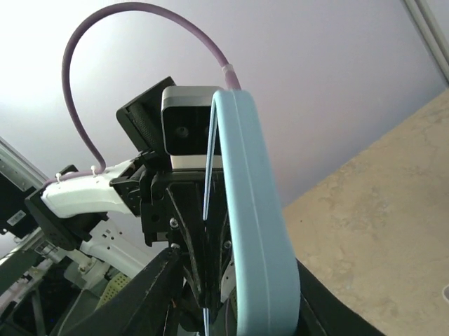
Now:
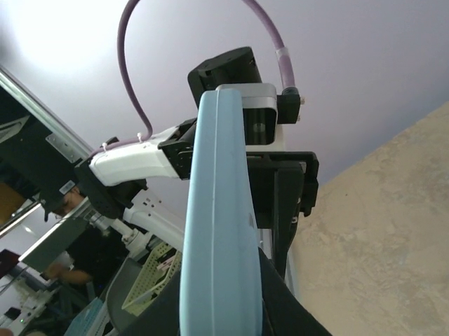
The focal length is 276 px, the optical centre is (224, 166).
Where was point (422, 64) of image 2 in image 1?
[363, 101]
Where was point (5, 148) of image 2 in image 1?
out of view
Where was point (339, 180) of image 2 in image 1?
[295, 206]
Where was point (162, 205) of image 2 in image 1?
[122, 237]
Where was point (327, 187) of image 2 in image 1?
[284, 213]
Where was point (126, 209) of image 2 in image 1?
[83, 242]
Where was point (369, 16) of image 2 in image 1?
[316, 58]
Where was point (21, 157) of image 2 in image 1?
out of view
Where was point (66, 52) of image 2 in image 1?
[20, 78]
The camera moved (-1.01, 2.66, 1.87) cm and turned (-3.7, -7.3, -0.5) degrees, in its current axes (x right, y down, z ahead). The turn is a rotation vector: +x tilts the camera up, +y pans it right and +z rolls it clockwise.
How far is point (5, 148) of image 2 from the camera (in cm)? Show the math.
Match in image 1: out of view, so can't triangulate
Estimated depth ≈ 79.4 cm
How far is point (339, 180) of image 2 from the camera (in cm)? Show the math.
Match in image 1: (295, 206)
Lens distortion: small
Without the rotation = (295, 206) rotated by (3.7, 7.3, 0.5) degrees = (333, 190)
Shift in y = 190 − 180 = 10 px
Pixels from centre = 190 − 166 = 24 px
Depth = (focal length × move down − pixels from centre × move ahead) ÷ shift = (276 × 2.66 − 24 × 1.87) ÷ 10 = (734.16 − 44.88) ÷ 10 = 689.28 ÷ 10 = 68.9 cm
